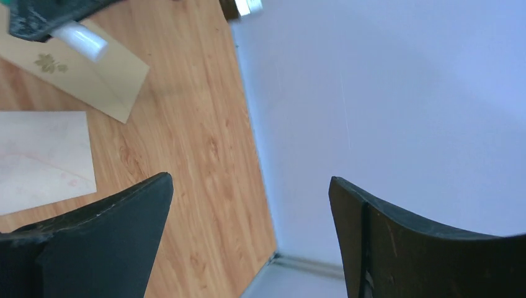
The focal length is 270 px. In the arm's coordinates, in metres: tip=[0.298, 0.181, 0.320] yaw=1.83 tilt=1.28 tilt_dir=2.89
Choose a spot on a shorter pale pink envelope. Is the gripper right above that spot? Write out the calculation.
Shorter pale pink envelope: at (46, 162)
Where the gripper would land: (34, 178)
Offset right in the image ≈ 0.010 m
Offset up in the image ≈ 0.019 m
Image right, in the arm's axes = (cos(yaw), sin(yaw)) = (cos(1.83), sin(1.83)) = (-0.256, 0.967)
Image up, in the arm's axes = (-sin(yaw), cos(yaw)) = (-0.967, -0.256)
Move = offset right × image right + offset up × image up = 0.010 × (-0.256, 0.967) + 0.019 × (-0.967, -0.256) = (-0.021, 0.005) m
New position = tip + move = (0.298, 0.181) + (-0.021, 0.005) = (0.277, 0.186) m
Distance to move = √((-0.021)² + 0.005²) = 0.022 m
Lined up (within 0.02 m)? 0.022 ≥ 0.02, so no
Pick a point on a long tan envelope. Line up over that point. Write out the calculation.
Long tan envelope: at (103, 83)
Where the gripper would land: (34, 178)
Offset right in the image ≈ 0.069 m
Offset up in the image ≈ 0.135 m
Image right, in the arm's axes = (cos(yaw), sin(yaw)) = (cos(1.83), sin(1.83)) = (-0.256, 0.967)
Image up, in the arm's axes = (-sin(yaw), cos(yaw)) = (-0.967, -0.256)
Move = offset right × image right + offset up × image up = 0.069 × (-0.256, 0.967) + 0.135 × (-0.967, -0.256) = (-0.148, 0.032) m
New position = tip + move = (0.298, 0.181) + (-0.148, 0.032) = (0.150, 0.213) m
Distance to move = √((-0.148)² + 0.032²) = 0.151 m
Lined up before moving (within 0.02 m)? 0.151 ≥ 0.02, so no
